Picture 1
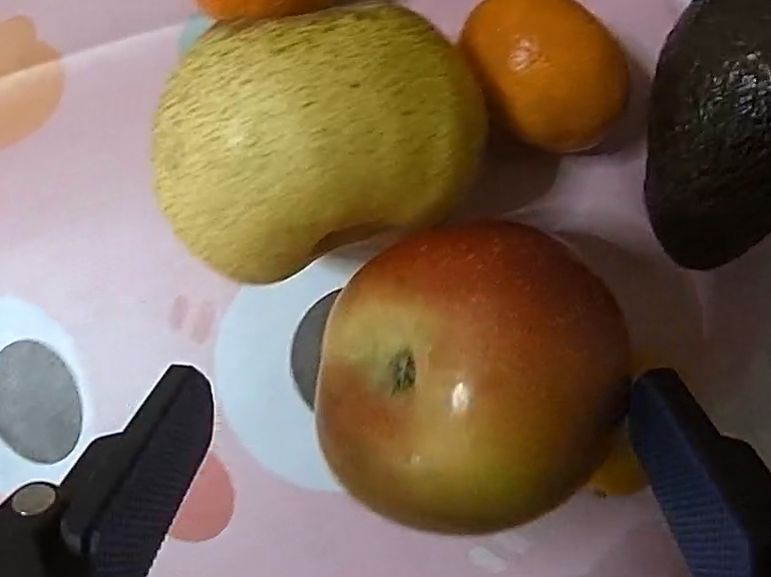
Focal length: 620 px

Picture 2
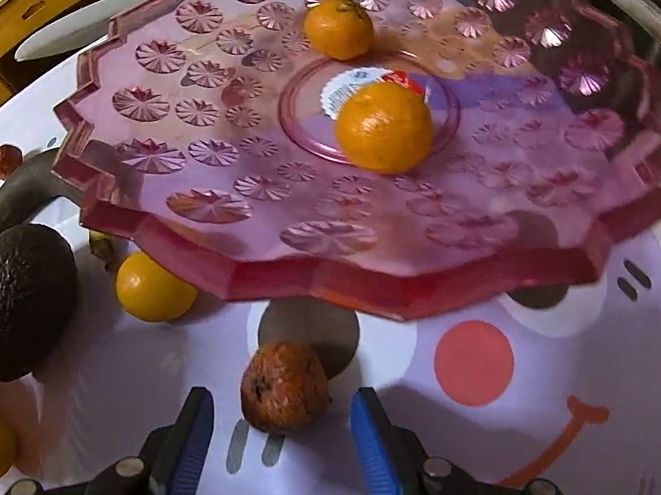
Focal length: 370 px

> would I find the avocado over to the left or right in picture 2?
left
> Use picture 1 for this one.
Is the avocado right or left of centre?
right
